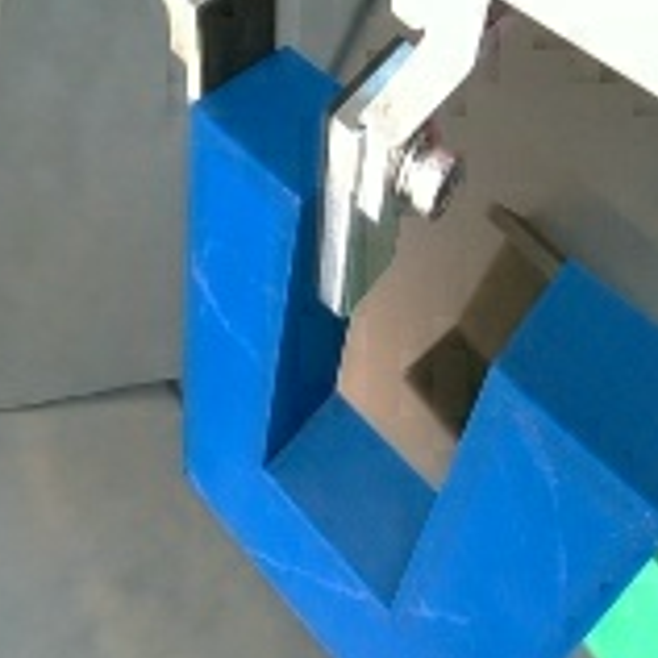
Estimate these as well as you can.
Question: Between pixel (x=456, y=564) and pixel (x=197, y=472), which is further from where the shot was taken?
Answer: pixel (x=197, y=472)

Question: Which object, pixel (x=539, y=64) or pixel (x=201, y=251), has more distance to the camera?
Answer: pixel (x=539, y=64)

Question: Looking at this photo, what's the depth of pixel (x=281, y=122) in millimetres? Roughly is fine. Spell it out.
Answer: one hundred twenty-eight millimetres

Question: From the camera, how far is pixel (x=518, y=239) in millimetres? Roughly is fine. Spell it out.
Answer: three hundred twenty-six millimetres

Question: Distance of pixel (x=456, y=310) from the lens in millimetres? Roughly is fine. Spell it out.
Answer: three hundred ninety-three millimetres

Question: Give me the direct distance from pixel (x=281, y=122) to pixel (x=201, y=251). Answer in millimetres. Roughly is fine. Spell it out.
Answer: twenty-eight millimetres

